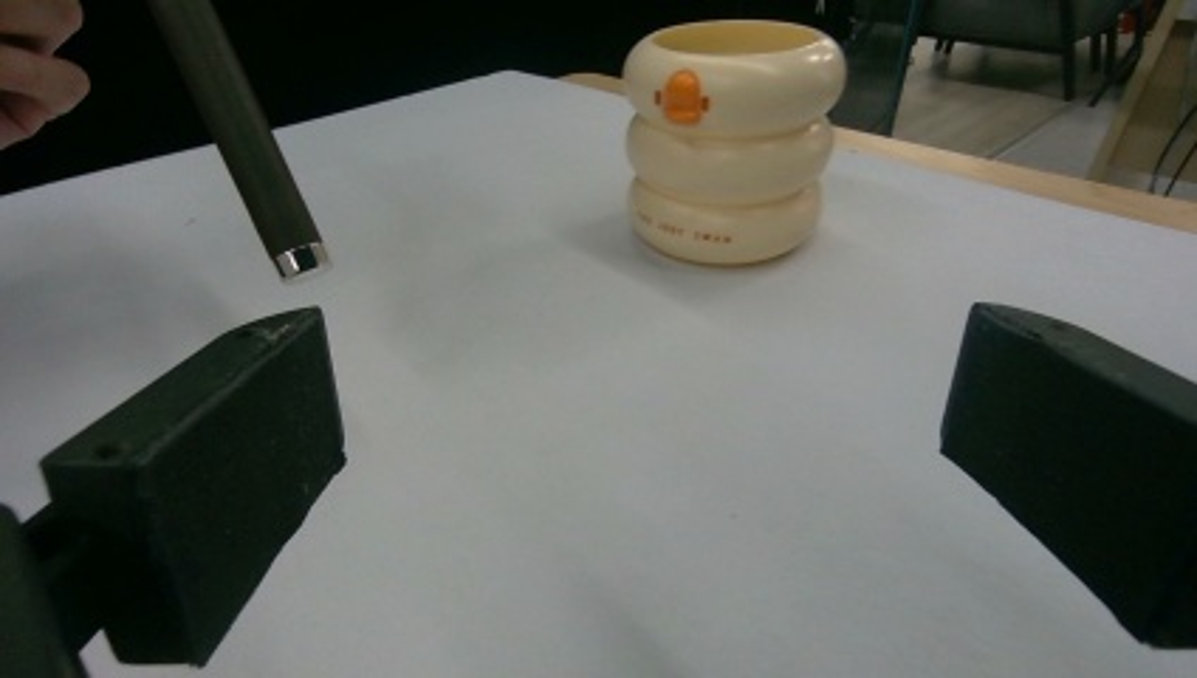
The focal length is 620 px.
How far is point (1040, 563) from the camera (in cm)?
17.2
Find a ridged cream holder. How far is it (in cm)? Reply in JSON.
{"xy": [732, 83], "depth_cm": 25.2}
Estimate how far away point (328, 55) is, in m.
0.69
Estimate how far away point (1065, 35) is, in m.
2.65
